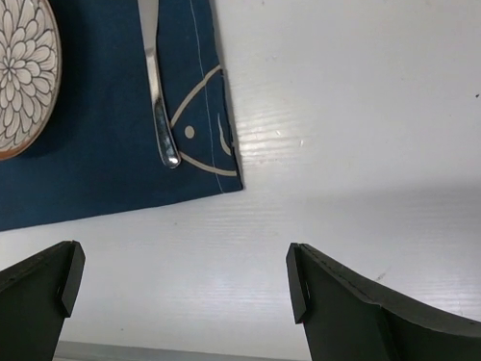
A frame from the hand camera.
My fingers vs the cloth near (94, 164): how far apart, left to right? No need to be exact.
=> 105 millimetres to the left
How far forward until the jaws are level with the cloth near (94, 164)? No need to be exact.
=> roughly 207 millimetres
